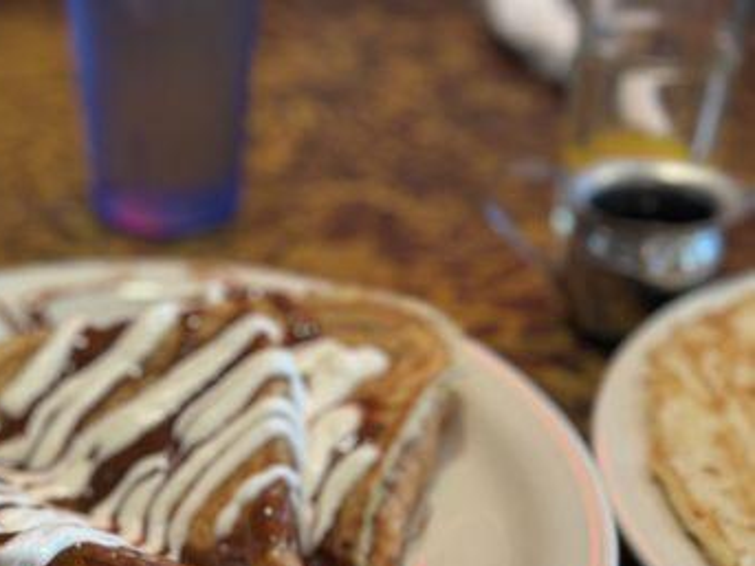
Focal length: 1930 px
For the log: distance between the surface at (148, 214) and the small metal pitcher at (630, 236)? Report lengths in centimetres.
Looks like 18.5 centimetres.

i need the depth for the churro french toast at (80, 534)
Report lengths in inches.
I'd estimate 19.3 inches.

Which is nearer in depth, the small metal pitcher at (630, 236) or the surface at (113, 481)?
The surface at (113, 481) is closer.

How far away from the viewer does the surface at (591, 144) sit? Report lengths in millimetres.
It's 740 millimetres away.

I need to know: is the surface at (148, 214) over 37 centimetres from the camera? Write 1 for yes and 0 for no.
1

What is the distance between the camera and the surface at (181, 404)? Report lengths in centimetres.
It's 54.8 centimetres away.

